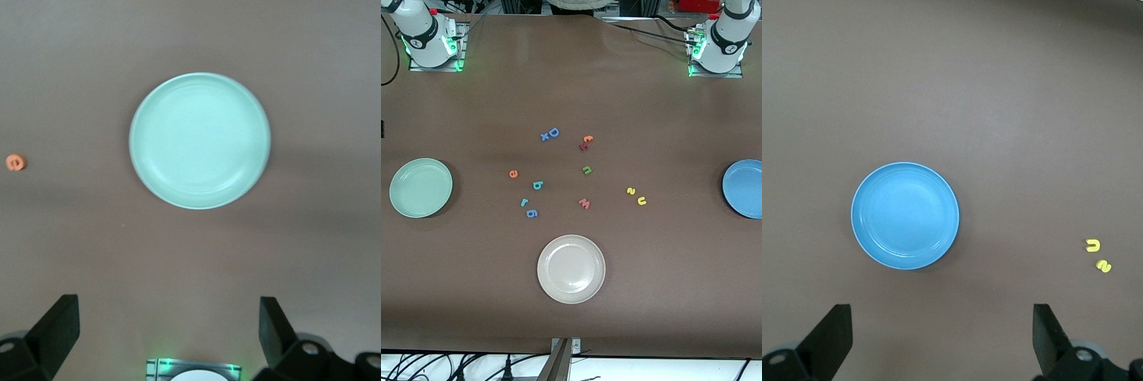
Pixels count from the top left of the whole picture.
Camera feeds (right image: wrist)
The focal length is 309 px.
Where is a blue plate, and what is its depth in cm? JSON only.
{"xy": [905, 216], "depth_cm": 58.0}
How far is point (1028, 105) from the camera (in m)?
0.56
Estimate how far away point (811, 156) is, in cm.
57.9
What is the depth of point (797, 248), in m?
0.59
